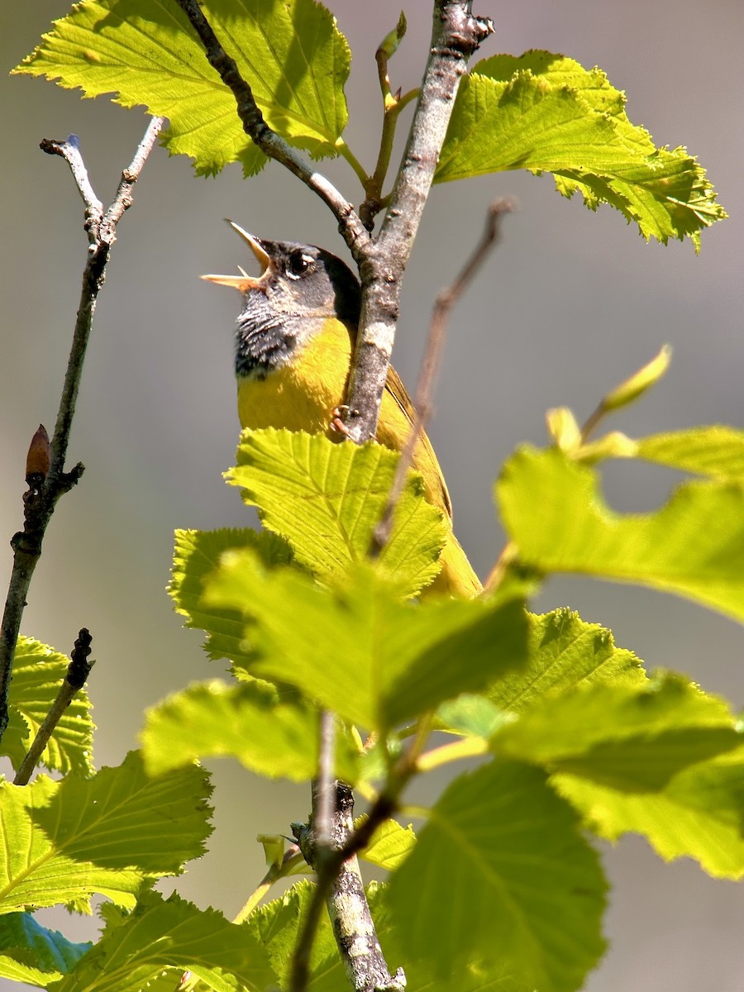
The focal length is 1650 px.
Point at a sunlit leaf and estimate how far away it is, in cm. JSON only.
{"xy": [369, 639], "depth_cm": 35.1}
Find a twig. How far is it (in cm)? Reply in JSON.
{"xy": [436, 363], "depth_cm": 36.0}
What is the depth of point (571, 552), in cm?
35.3
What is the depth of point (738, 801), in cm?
37.3
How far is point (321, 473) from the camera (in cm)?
41.5
